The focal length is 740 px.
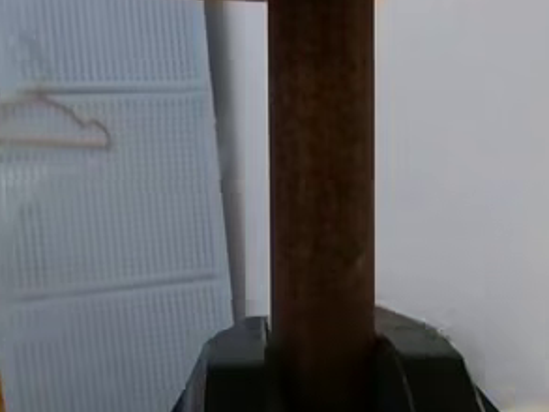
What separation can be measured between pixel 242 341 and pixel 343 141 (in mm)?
26

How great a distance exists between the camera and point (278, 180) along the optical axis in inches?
3.33

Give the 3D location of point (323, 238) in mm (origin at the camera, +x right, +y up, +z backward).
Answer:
(5, -4, -82)

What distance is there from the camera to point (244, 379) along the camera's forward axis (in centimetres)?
7.5

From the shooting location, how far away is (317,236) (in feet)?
0.268

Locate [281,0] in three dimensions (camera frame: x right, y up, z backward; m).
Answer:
(0.001, 0.024, -0.088)

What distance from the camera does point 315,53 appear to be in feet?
0.279

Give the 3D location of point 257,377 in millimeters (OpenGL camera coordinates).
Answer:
(-2, -18, -75)

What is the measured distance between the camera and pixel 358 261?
83 millimetres

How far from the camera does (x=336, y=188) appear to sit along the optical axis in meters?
0.082

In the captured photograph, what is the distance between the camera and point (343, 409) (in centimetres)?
8.0

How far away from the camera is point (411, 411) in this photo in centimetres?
6.9

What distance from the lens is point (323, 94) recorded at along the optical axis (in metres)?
0.084
